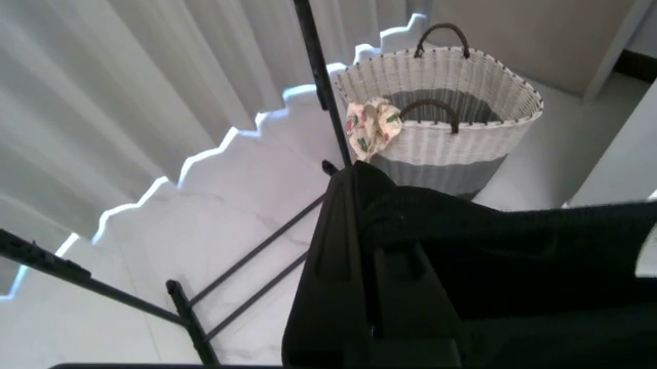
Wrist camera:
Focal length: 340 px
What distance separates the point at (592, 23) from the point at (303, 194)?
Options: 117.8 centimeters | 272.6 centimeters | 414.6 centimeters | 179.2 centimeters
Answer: 117.8 centimeters
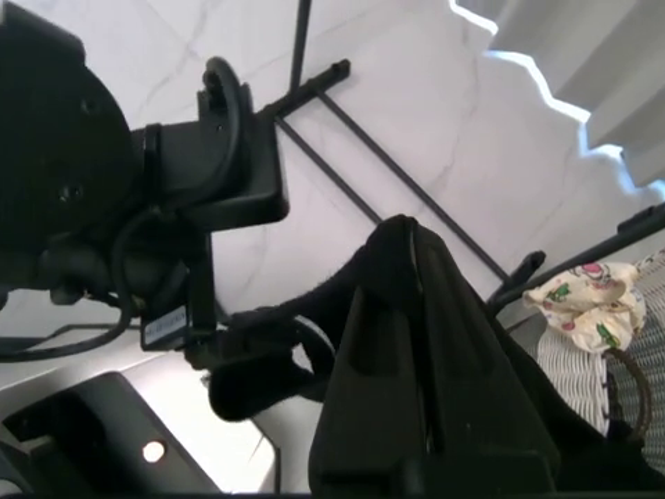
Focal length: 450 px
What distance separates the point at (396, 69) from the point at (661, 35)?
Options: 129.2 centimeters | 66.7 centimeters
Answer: 66.7 centimeters
